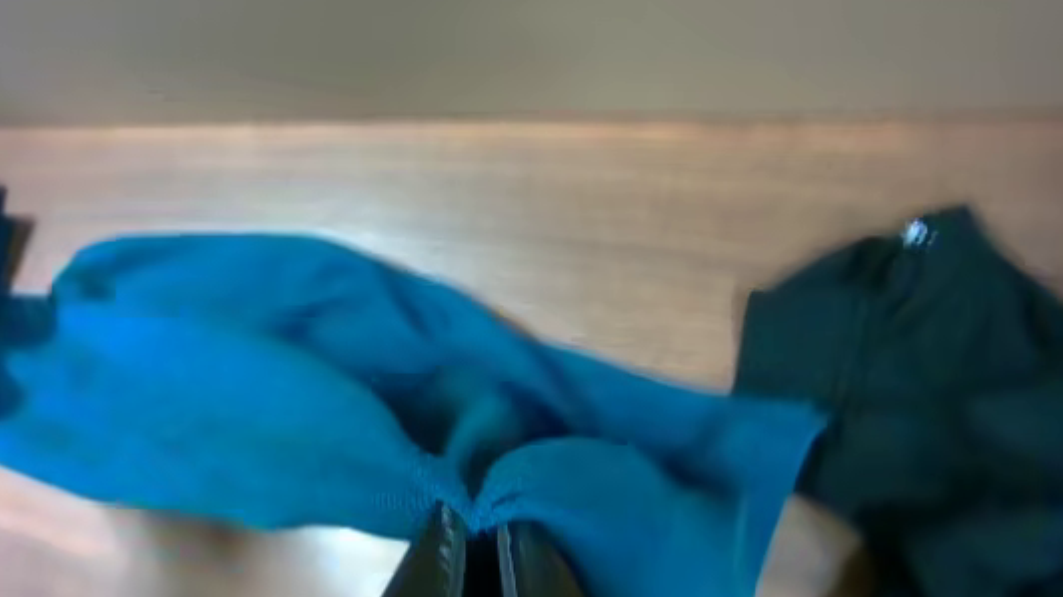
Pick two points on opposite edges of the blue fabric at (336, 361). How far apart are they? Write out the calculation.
Actual size: about 18.8 cm
Edge pixels: (297, 523), (363, 255)
Size in the image = sqrt((363 - 297)^2 + (523 - 255)^2) = 276 px
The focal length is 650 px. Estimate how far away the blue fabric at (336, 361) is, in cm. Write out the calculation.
Depth = focal length * actual size / size in the image = 650 * 18.8 / 276 = 44.3 cm
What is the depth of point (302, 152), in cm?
54.8
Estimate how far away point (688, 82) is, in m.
0.405
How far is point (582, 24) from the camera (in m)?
0.368
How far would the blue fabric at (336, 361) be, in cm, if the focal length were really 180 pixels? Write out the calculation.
Depth = focal length * actual size / size in the image = 180 * 18.8 / 276 = 12.3 cm
